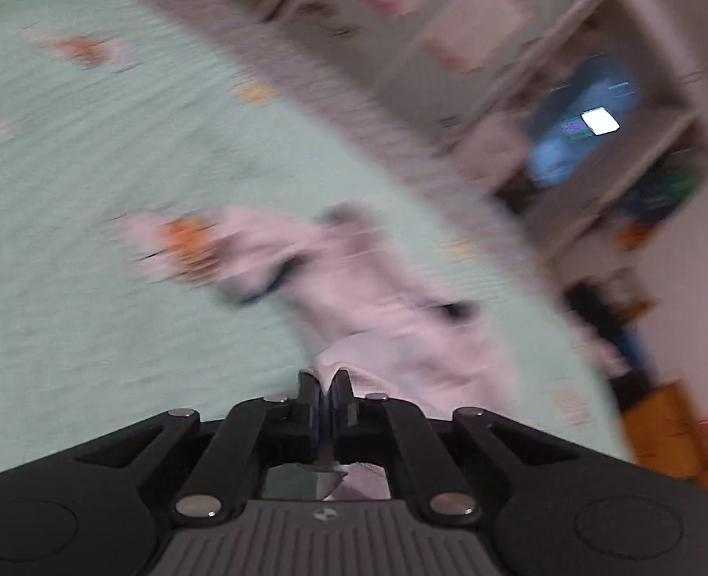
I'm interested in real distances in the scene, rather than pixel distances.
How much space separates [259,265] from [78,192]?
0.649 ft

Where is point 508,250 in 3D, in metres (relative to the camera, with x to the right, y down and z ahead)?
(0.546, -0.127, 1.454)

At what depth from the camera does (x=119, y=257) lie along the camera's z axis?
31.9 cm

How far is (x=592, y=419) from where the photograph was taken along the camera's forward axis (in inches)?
38.38

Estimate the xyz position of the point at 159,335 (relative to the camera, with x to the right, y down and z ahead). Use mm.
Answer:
(-145, 36, 298)

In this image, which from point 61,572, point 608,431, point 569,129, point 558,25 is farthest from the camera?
point 569,129

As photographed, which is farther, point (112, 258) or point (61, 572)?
point (112, 258)

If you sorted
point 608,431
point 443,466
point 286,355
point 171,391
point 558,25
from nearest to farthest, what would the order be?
point 443,466, point 171,391, point 286,355, point 608,431, point 558,25

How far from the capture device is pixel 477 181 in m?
2.662

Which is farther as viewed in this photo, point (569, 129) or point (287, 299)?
point (569, 129)

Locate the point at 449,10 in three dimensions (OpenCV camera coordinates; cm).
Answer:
(57.2, -157.1, 205.6)

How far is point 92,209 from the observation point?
32.6 centimetres

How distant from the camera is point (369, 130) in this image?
1.198 meters

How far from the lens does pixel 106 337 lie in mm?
264

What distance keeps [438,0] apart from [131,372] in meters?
2.510

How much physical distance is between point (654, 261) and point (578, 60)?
4.617 feet

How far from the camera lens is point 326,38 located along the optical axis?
2.172 meters

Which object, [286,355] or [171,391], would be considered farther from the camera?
[286,355]

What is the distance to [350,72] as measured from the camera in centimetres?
229.8

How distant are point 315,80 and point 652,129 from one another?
2.713 meters

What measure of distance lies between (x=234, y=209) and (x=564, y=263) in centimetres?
302.3

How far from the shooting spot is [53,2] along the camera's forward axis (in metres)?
0.450

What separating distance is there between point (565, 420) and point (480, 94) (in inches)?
84.70
